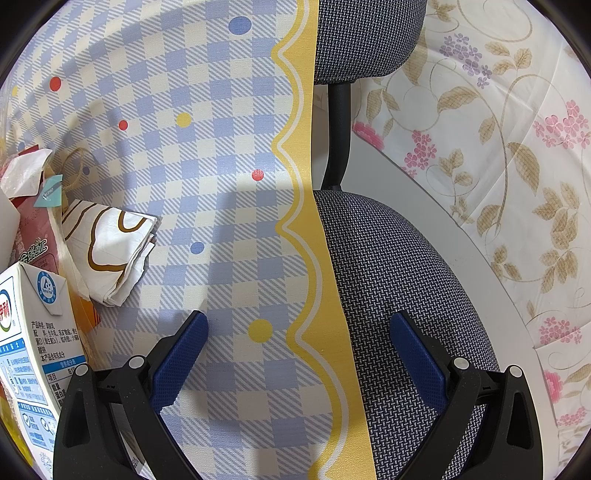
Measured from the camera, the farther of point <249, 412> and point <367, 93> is point <367, 93>.
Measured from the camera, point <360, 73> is 0.13 meters away.
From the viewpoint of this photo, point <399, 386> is 0.09 meters away.
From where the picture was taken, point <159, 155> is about 0.15 meters away.
